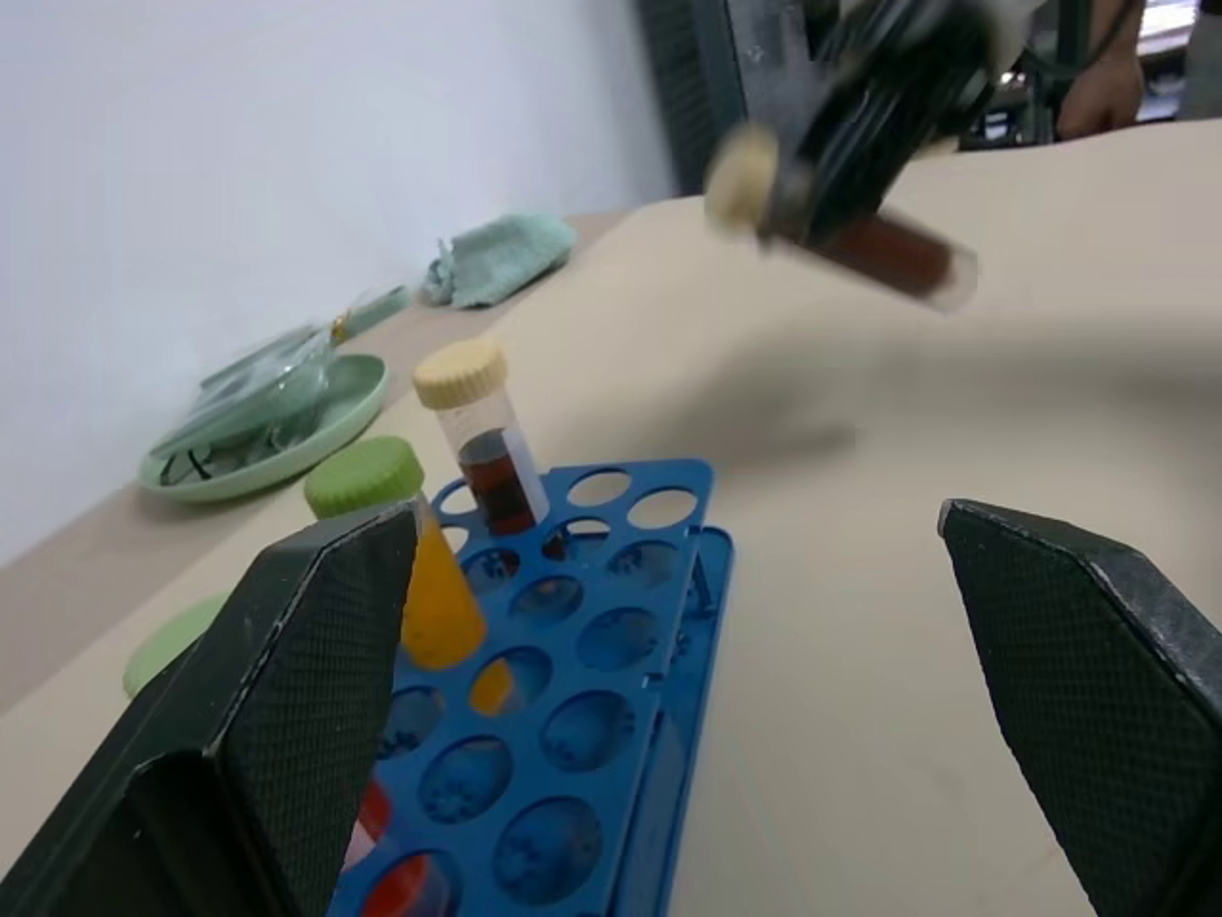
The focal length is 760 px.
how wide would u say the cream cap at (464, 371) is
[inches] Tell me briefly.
The cream cap at (464, 371) is approximately 1.3in in width.
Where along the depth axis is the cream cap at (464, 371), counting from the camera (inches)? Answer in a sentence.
The camera's distance to the cream cap at (464, 371) comes out to 10.4in.
